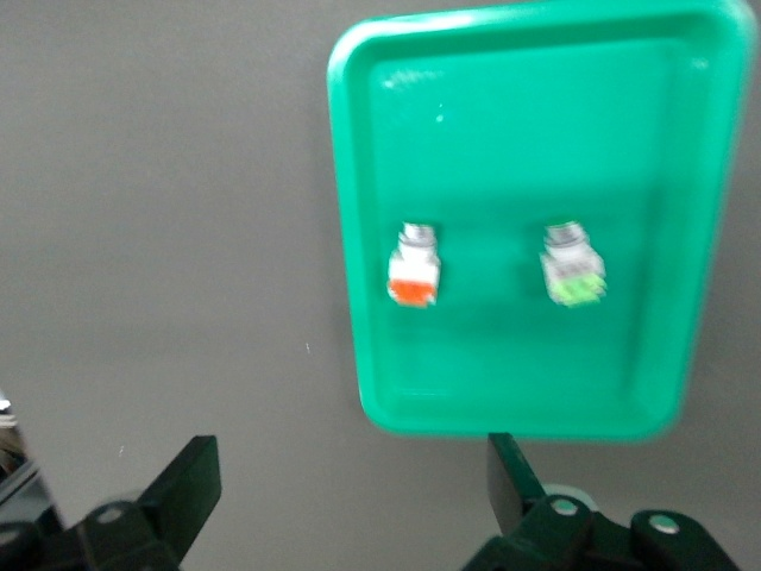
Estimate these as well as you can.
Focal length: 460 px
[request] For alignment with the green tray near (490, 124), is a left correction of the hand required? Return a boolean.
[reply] false
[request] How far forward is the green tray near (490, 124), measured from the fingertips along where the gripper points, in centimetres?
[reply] 18.5 centimetres
